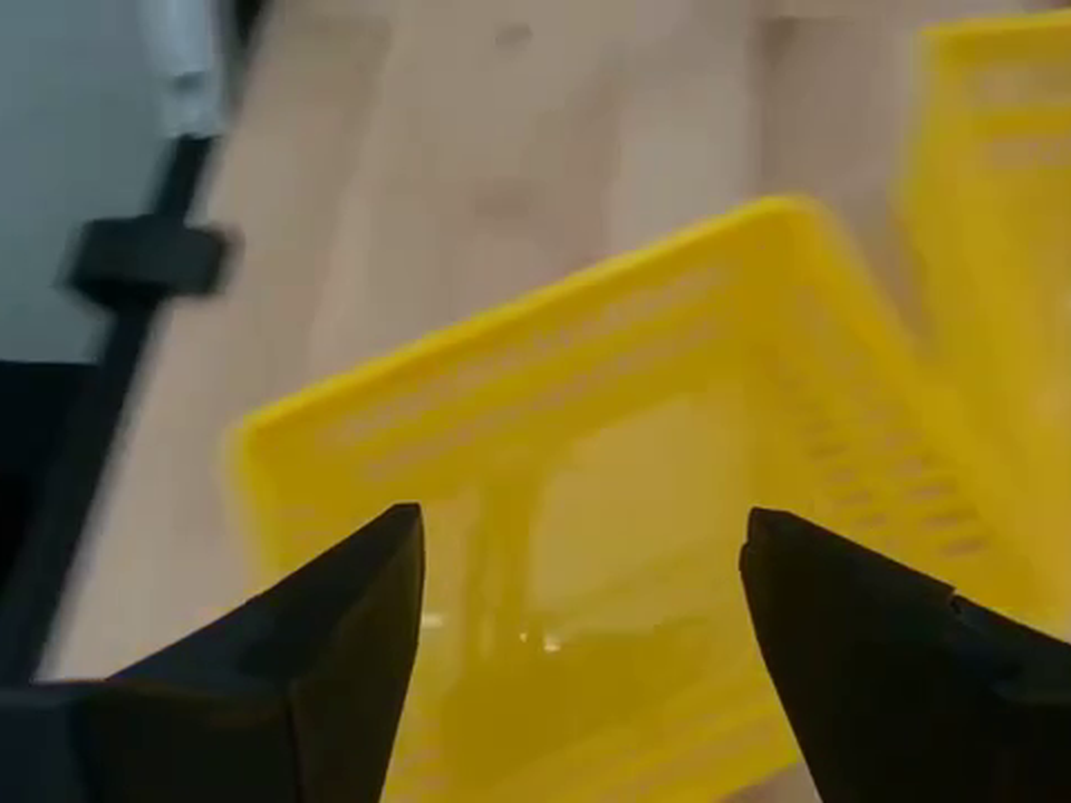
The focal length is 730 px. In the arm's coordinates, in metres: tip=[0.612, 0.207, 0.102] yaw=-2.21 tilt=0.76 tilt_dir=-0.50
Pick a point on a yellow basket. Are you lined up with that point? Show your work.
Yellow basket: at (621, 514)
Going straight down, the gripper lands at: (610, 610)
Offset right in the image ≈ 0.004 m
Offset up in the image ≈ 0.027 m
Image right, in the arm's axes = (cos(yaw), sin(yaw)) = (cos(-2.21), sin(-2.21)) = (-0.597, -0.803)
Image up, in the arm's axes = (-sin(yaw), cos(yaw)) = (0.803, -0.597)
Move = offset right * image right + offset up * image up = 0.004 * (-0.597, -0.803) + 0.027 * (0.803, -0.597) = (0.019, -0.019) m
Goal = tip + move = (0.612, 0.207) + (0.019, -0.019) = (0.631, 0.188) m
Distance to move = sqrt(0.019^2 + (-0.019)^2) = 0.027 m
Lined up (within 0.02 m)? 0.027 >= 0.02, so no
